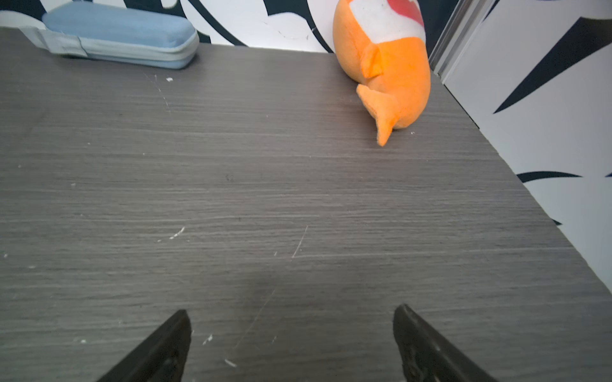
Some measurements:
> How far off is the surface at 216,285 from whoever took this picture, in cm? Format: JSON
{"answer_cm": 14.2}
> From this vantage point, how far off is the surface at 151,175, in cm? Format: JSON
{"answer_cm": 18.9}
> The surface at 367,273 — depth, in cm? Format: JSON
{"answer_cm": 15.4}
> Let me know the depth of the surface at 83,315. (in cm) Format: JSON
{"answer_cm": 12.8}
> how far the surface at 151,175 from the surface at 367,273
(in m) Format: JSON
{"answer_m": 0.194}
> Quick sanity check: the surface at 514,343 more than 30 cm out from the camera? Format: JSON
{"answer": false}
